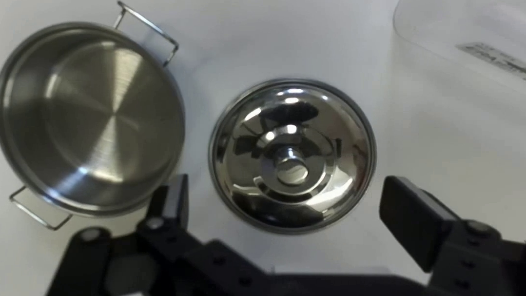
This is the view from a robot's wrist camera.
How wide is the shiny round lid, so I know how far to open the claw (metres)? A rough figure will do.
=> Roughly 0.09 m.
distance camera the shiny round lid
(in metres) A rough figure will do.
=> Looks like 0.20 m.
